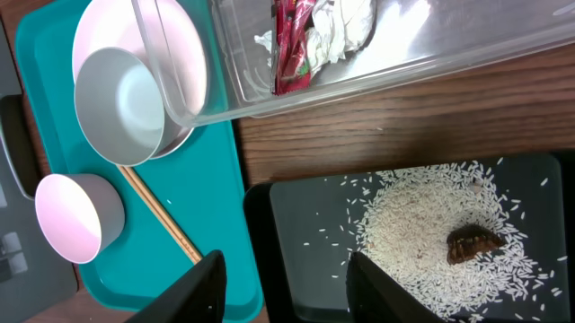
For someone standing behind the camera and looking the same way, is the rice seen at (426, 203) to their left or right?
right

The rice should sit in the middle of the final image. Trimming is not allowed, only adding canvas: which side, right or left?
right

